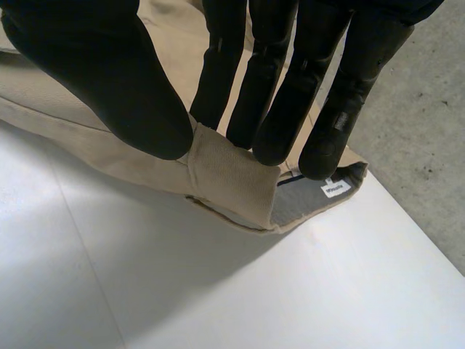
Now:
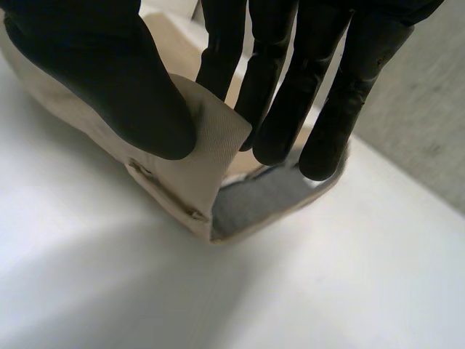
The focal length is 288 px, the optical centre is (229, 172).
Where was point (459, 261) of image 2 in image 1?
[417, 315]
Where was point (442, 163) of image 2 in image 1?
[432, 189]
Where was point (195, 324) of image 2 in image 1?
out of view
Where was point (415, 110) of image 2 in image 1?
[415, 123]
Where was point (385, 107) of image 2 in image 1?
[383, 114]
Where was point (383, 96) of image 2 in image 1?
[384, 101]
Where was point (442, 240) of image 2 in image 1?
[405, 284]
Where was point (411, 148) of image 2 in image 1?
[402, 166]
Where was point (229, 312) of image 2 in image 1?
out of view
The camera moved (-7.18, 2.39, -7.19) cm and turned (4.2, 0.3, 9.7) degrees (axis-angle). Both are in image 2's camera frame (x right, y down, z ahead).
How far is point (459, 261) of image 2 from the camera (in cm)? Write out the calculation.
Same point in image 1: (417, 315)
Lens distortion: small
Corrected for the turn = (417, 315) rotated by (-4.2, -0.3, -9.7) degrees = (445, 306)
Shift in y = 306 - 261 = 45 px
Pixels from centre = 306 - 172 = 134 px
Depth = (focal length * move down - pixels from centre * move ahead) / shift = (288 * 2.39 - 134 * (-7.19)) / 45 = (688.32 - (-963.46)) / 45 = 1651.78 / 45 = 36.7 cm
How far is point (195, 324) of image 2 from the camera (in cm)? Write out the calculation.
Same point in image 1: out of view, so can't triangulate
Estimated depth ~ 14.3 cm
